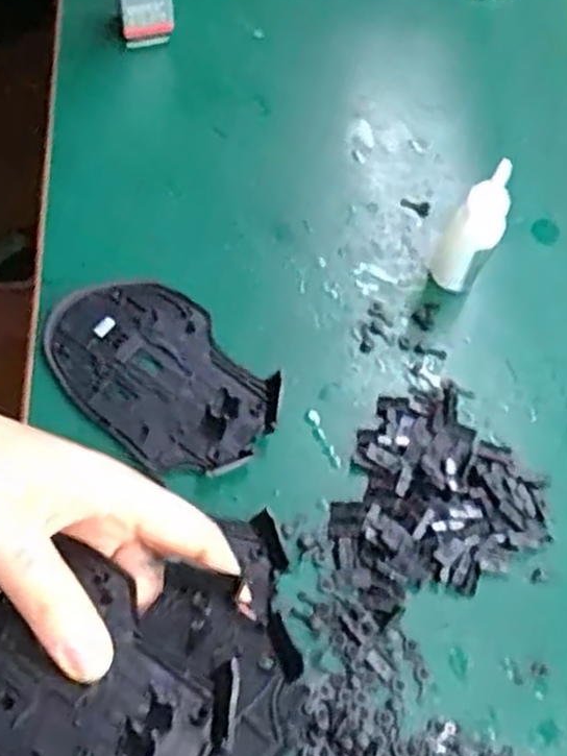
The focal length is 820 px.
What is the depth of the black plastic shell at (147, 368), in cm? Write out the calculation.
Endpoints: (63, 298), (252, 455)
True size ≈ 11.3 cm
Size in the image = √((252 − 63)² + (455 − 298)²) = 246 px
Distance from the camera = focal length × true size ÷ size in the image = 820 × 11.3 ÷ 246 = 37.7 cm
